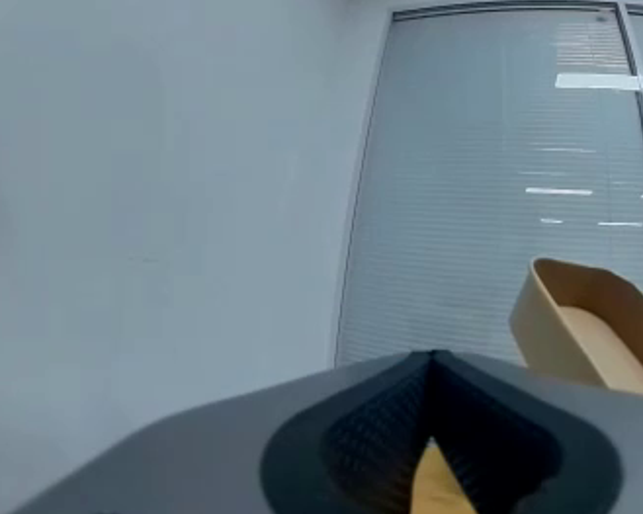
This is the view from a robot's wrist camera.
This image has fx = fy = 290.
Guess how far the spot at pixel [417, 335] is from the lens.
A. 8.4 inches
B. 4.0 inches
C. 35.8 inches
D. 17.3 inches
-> C
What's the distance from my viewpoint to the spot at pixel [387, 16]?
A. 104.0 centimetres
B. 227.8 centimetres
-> A
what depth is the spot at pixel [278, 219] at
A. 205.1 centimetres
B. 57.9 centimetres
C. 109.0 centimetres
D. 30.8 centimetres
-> C
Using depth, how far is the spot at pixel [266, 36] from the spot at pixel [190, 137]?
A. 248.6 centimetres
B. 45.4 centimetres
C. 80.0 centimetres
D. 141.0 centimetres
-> B
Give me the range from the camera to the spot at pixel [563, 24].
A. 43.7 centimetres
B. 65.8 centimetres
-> B
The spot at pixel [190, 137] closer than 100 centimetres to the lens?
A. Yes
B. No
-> A
